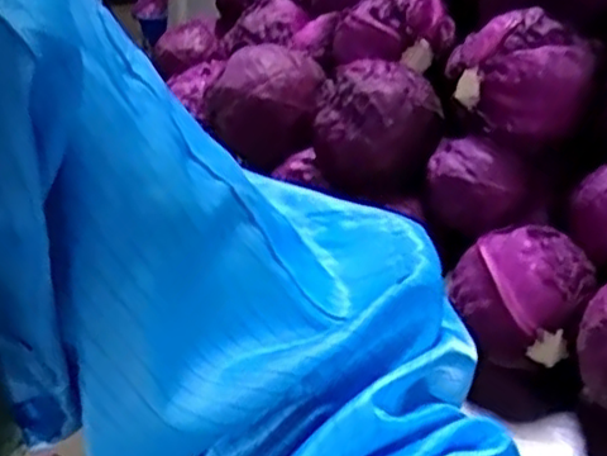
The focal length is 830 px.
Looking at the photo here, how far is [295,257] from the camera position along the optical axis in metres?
0.262

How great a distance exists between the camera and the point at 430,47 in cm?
80.1

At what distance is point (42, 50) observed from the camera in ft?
0.560

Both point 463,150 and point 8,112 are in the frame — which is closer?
point 8,112

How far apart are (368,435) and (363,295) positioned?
57 millimetres

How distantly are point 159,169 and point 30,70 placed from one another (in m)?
0.049

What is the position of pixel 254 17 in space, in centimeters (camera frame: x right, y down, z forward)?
(-6.1, -26.5, 104.3)

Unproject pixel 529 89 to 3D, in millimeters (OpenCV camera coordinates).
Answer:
(182, -111, 662)

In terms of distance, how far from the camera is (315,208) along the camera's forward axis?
12.22 inches

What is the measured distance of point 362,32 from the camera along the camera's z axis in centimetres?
81.4

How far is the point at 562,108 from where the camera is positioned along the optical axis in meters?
0.650

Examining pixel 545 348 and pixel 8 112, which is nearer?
pixel 8 112

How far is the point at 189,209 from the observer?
0.216 metres

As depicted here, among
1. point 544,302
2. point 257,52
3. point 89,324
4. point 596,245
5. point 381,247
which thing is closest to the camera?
point 89,324

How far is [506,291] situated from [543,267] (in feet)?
0.170

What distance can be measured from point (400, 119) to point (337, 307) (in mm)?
481

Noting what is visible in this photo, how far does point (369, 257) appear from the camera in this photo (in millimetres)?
282

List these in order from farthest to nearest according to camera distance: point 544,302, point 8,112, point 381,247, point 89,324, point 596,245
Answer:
point 596,245 > point 544,302 > point 381,247 > point 89,324 > point 8,112

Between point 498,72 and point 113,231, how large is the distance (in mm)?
542

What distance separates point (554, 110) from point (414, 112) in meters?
0.121

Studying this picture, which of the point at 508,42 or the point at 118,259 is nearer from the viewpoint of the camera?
the point at 118,259

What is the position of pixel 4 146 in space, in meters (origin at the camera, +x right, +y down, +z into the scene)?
(-0.062, -0.017, 0.173)

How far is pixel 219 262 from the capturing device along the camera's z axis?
0.745ft
